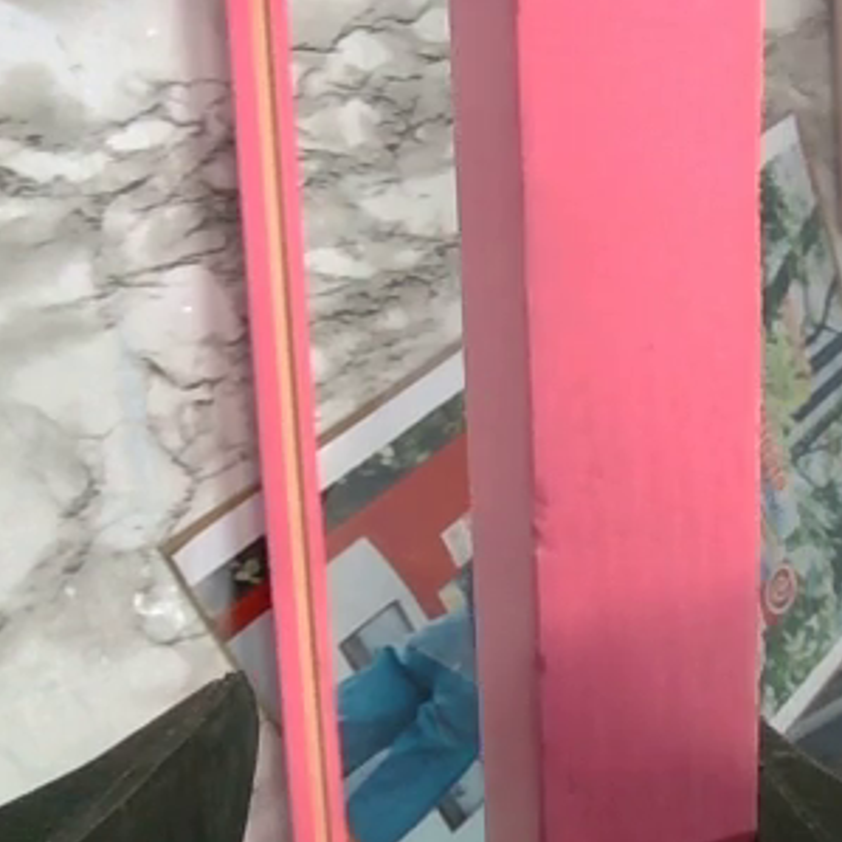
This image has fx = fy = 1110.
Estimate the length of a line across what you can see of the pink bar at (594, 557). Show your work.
Real size: about 2.4 cm
Edge pixels: (477, 557), (756, 557)
Size in the image = 756 - 477 = 279 px
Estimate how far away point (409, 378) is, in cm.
44.0
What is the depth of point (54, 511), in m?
0.359
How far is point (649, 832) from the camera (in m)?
0.094
